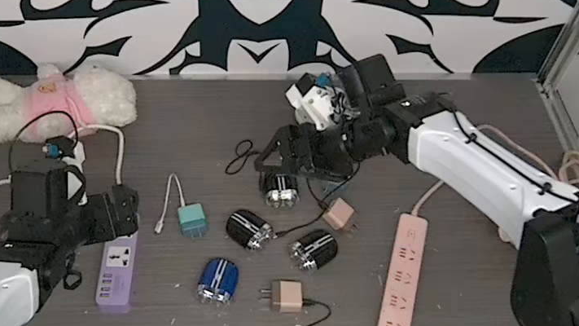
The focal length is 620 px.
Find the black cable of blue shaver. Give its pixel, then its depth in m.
(308, 301), 0.921 m
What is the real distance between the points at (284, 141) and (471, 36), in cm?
58.5
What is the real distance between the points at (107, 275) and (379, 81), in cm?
49.1
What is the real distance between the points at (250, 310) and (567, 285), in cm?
49.8
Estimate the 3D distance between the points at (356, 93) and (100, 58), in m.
0.623
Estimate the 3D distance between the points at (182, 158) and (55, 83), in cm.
26.2
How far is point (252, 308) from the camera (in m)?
0.927
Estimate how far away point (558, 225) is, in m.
0.521
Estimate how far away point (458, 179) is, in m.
0.631
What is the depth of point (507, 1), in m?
1.137
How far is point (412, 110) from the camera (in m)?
0.692
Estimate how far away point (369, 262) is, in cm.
96.6
